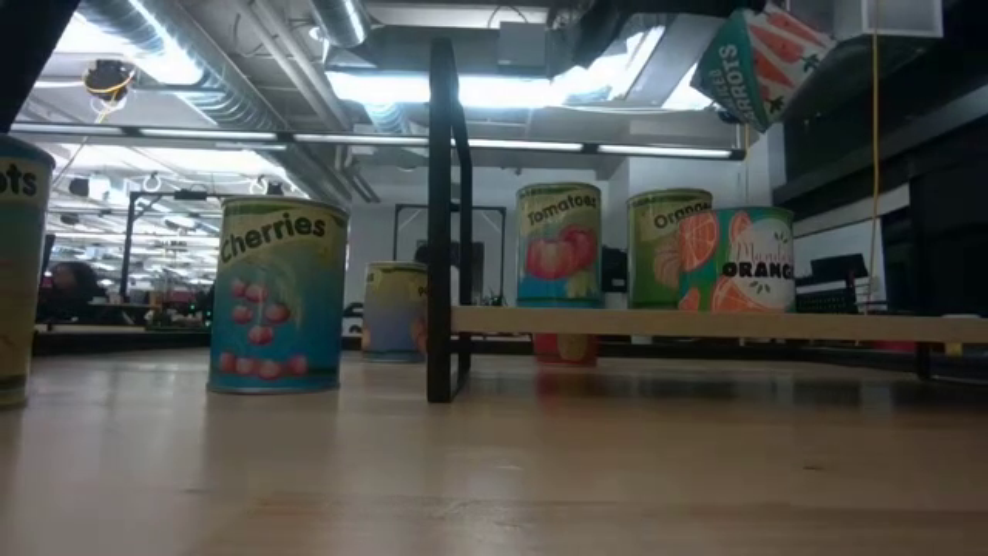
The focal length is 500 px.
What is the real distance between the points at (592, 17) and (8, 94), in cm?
43.7
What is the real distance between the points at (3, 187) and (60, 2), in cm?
14.8
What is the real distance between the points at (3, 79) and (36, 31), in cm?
4.2
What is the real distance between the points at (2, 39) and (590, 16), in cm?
41.9
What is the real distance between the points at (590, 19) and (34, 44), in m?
0.411
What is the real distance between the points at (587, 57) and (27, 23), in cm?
41.0
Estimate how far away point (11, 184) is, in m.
0.393
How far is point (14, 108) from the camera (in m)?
0.385
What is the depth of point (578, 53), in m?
0.370
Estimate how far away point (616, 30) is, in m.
0.389
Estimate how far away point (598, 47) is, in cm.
35.5
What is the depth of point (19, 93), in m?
0.383
